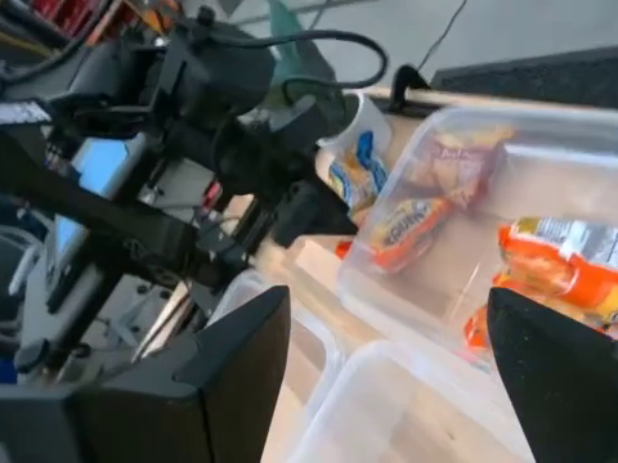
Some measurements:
distance camera to the spot at pixel (515, 260) = 298 millimetres
distance camera to the spot at pixel (345, 317) = 542 millimetres
distance camera to the spot at pixel (363, 329) = 513 millimetres
distance camera to the spot at pixel (533, 131) = 297 millimetres
distance camera to the spot at pixel (192, 25) = 314 millimetres
distance camera to the spot at pixel (573, 345) = 68 millimetres
sensor-to-spot at pixel (34, 296) distance = 1506 millimetres
